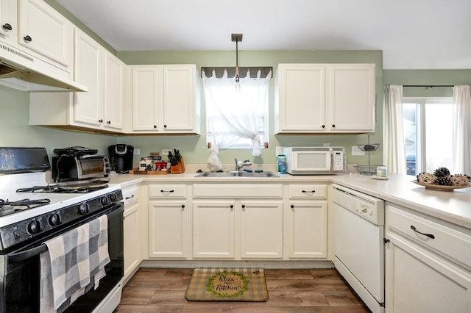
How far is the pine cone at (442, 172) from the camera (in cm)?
138.6
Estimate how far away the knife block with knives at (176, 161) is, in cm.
256.1
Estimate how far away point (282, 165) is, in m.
2.637
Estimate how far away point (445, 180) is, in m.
1.347
